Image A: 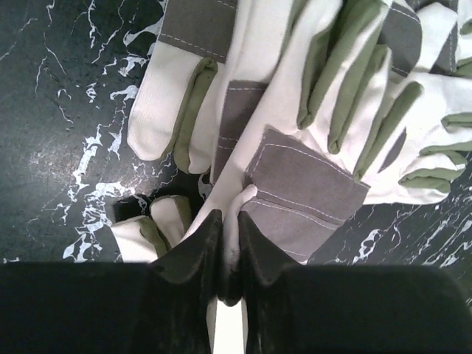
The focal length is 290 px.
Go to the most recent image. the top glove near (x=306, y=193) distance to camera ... 18.5 centimetres
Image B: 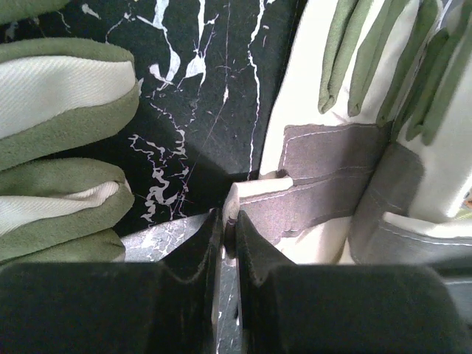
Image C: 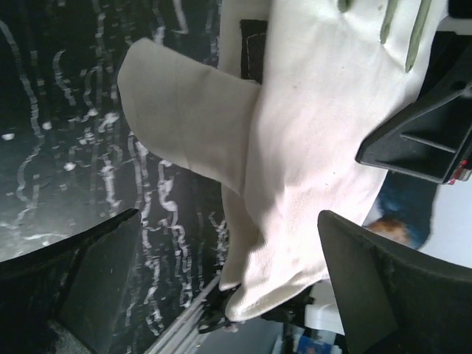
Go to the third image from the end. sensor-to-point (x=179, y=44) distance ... 18.7 centimetres
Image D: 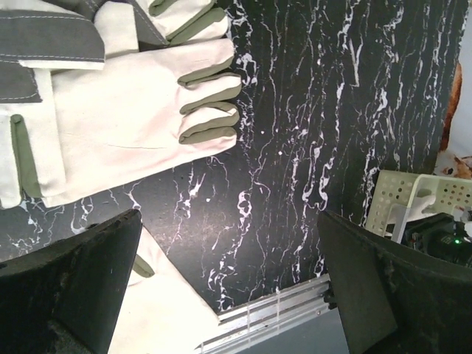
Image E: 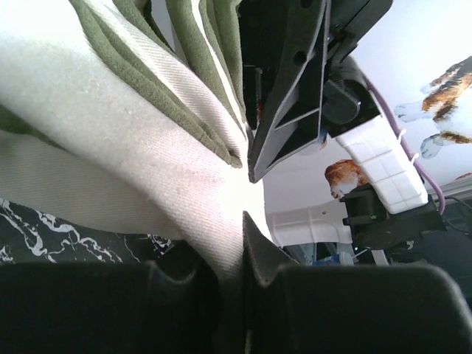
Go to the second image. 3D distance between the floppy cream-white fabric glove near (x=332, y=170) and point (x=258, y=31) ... 10.3 centimetres
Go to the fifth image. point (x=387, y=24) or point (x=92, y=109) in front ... point (x=92, y=109)
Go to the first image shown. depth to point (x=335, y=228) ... 21.9 centimetres
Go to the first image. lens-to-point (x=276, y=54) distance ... 15.1 centimetres
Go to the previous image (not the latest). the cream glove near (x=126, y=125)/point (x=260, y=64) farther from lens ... point (x=260, y=64)
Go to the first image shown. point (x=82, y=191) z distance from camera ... 22.5 centimetres
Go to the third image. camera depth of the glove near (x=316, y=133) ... 15.2 centimetres
